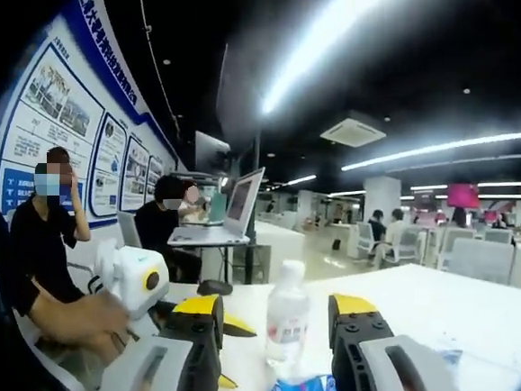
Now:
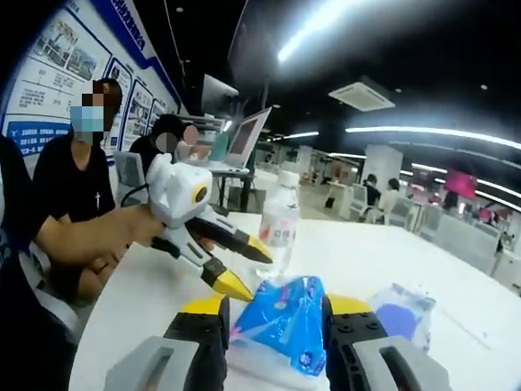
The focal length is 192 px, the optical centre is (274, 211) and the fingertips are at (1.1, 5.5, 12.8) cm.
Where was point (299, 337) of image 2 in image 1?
out of view
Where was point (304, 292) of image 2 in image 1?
out of view
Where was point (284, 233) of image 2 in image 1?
[295, 330]
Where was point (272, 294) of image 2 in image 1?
out of view
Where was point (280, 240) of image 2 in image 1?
[291, 337]
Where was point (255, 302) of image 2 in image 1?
out of view
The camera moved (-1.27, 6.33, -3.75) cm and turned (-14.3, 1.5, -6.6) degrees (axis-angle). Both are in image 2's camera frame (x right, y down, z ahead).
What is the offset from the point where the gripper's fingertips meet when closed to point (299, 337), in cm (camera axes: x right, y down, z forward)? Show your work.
Match in image 1: out of view, so can't triangulate
Depth by eye ≈ 14.6 cm
Right of the camera ≈ 2.2 cm
Down from the camera ≈ 11.4 cm
From the fingertips = (right, down, depth) - fingertips = (2.2, 11.4, 14.6) - (1.1, 5.5, 12.8) = (1.1, 5.9, 1.8) cm
Would the fingertips close on that exact spot? no
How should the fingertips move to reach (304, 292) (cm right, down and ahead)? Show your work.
Match in image 1: out of view, so can't triangulate
Depth by eye ≈ 21.0 cm
Right of the camera ≈ 3.5 cm
Down from the camera ≈ 9.5 cm
From the fingertips = (right, down, depth) - fingertips = (3.5, 9.5, 21.0) - (1.1, 5.5, 12.8) = (2.4, 4.0, 8.2) cm
Would the fingertips close on that exact spot? no
